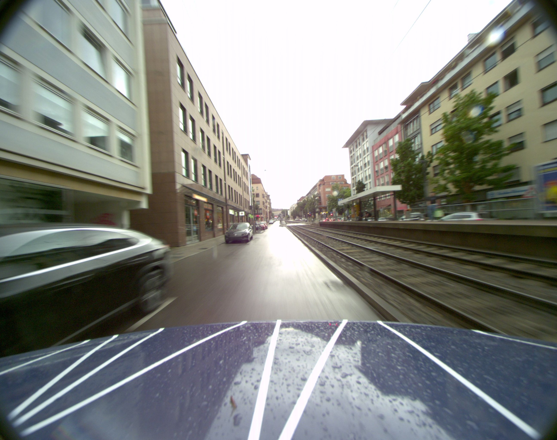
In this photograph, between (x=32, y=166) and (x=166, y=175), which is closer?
(x=32, y=166)

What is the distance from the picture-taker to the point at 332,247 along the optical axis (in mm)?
11020

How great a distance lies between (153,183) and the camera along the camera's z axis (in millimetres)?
12511

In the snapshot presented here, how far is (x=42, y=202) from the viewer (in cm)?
574

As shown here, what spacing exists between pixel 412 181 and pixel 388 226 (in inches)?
573

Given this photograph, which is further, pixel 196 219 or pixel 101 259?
pixel 196 219

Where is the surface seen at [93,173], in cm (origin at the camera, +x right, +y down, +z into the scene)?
(-667, -176, 701)

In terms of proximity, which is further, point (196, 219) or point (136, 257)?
point (196, 219)

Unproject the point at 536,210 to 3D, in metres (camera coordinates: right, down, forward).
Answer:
(9.79, -0.45, 7.47)

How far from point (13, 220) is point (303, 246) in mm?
10737

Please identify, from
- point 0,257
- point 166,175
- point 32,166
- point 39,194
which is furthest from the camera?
point 166,175

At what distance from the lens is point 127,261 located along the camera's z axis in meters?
3.08

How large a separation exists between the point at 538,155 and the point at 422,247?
1559cm

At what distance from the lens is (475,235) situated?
840cm

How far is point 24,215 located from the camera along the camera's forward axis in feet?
18.2

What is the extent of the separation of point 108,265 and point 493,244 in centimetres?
1193

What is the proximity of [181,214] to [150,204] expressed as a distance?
6.19ft

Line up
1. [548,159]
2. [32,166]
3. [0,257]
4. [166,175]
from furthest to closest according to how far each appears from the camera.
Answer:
[548,159] > [166,175] > [32,166] > [0,257]

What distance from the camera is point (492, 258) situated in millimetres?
6467

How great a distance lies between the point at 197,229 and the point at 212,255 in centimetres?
686

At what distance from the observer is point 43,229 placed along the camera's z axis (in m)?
5.81

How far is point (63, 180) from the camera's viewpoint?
594cm

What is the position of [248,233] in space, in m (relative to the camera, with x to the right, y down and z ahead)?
(-2.31, 0.84, 14.63)
